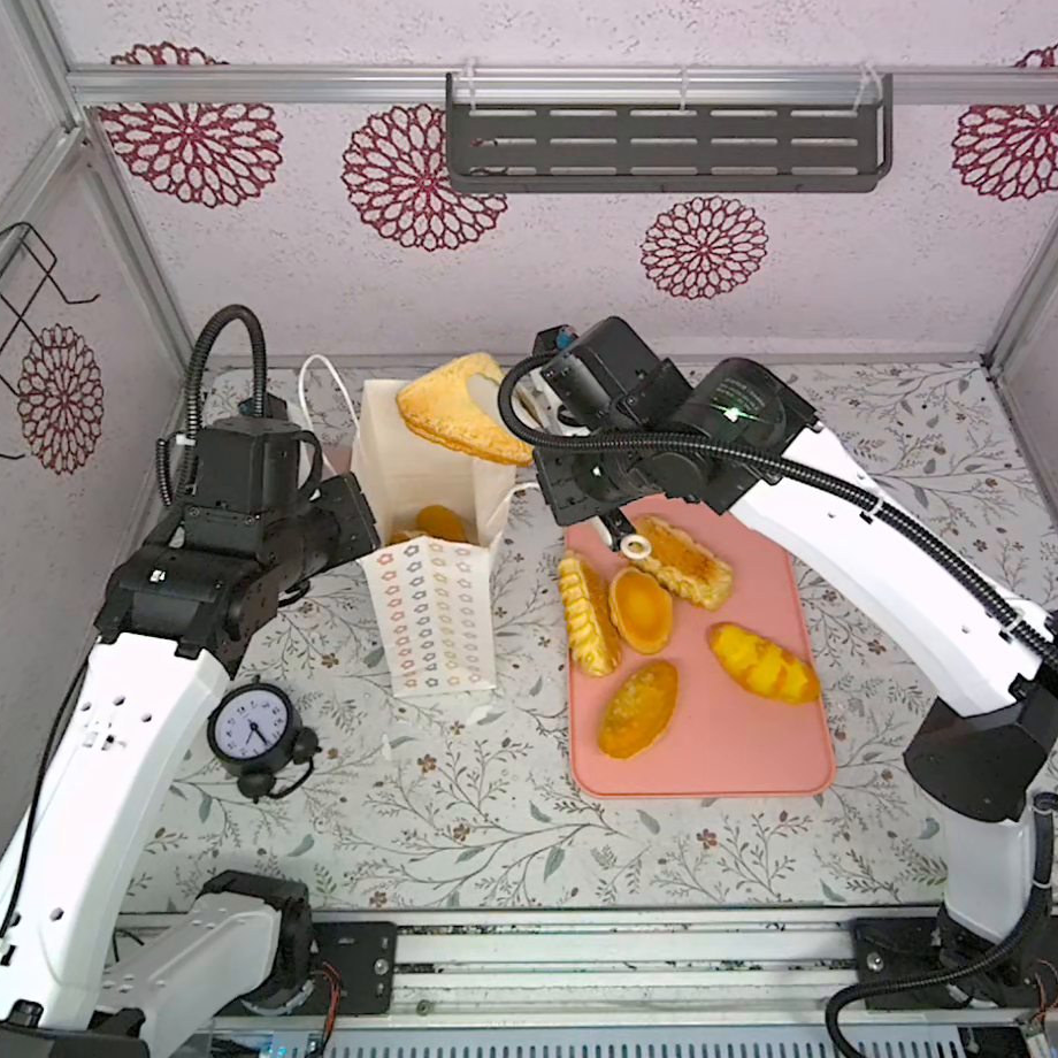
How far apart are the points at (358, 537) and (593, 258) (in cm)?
62.1
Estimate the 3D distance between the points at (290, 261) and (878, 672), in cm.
89.2
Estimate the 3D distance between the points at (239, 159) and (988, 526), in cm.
102.2
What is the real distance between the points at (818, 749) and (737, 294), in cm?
62.0
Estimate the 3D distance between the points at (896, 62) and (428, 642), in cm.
80.9
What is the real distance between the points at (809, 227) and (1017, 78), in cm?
27.8
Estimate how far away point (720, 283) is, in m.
1.202
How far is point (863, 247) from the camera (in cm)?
115.1
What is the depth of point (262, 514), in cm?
54.4
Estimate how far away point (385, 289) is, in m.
1.179
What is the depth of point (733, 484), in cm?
49.2
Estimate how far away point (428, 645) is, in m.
0.863
